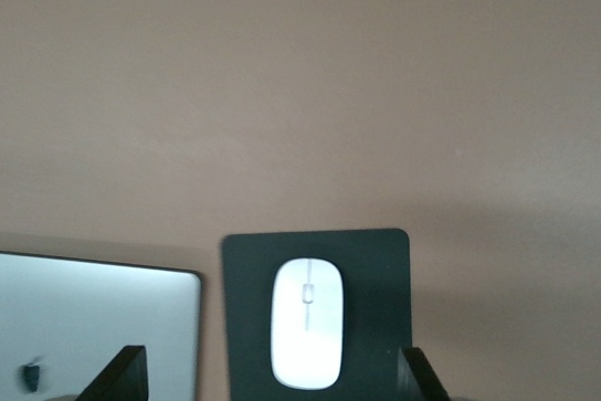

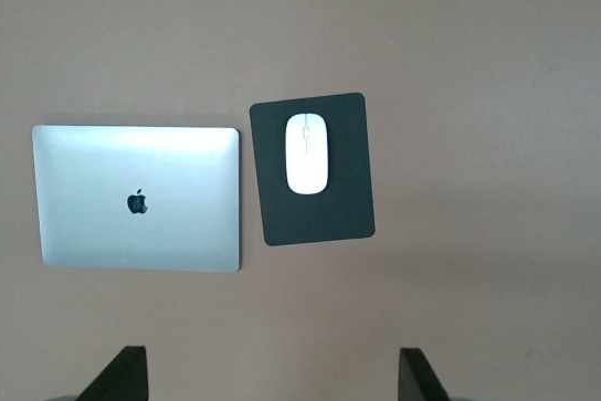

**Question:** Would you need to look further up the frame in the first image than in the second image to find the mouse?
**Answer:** no

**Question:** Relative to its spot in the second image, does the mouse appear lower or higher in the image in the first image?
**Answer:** lower

